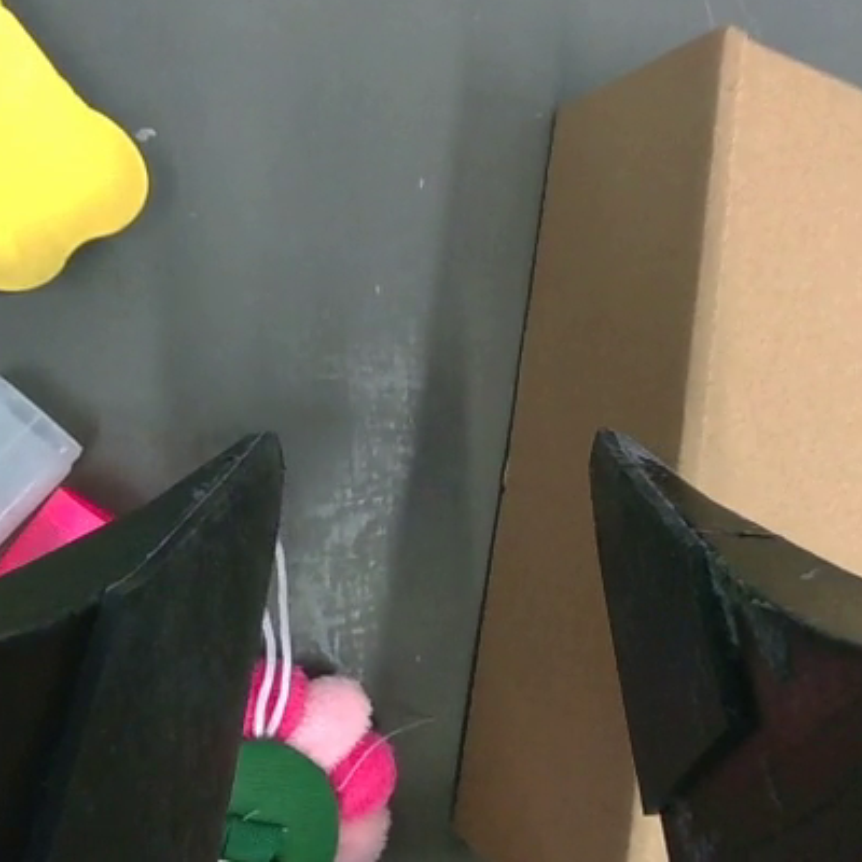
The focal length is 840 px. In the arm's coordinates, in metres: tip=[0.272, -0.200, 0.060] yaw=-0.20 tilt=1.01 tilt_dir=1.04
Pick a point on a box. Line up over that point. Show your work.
Box: pixel (830, 302)
Going straight down, the gripper lands at: (340, 442)
Offset right in the picture ~ 0.082 m
Offset up in the picture ~ 0.029 m
Picture right, in the arm's axes = (cos(yaw), sin(yaw)) = (cos(-0.20), sin(-0.20)) = (0.980, -0.199)
Picture up, in the arm's axes = (-sin(yaw), cos(yaw)) = (0.199, 0.980)
Move = offset right * picture right + offset up * picture up = 0.082 * (0.980, -0.199) + 0.029 * (0.199, 0.980) = (0.086, 0.012) m
Goal = tip + move = (0.272, -0.200) + (0.086, 0.012) = (0.358, -0.188) m
Length of the move = sqrt(0.086**2 + 0.012**2) = 0.087 m
Lined up to begin with (within 0.02 m)? 0.087 >= 0.02, so no
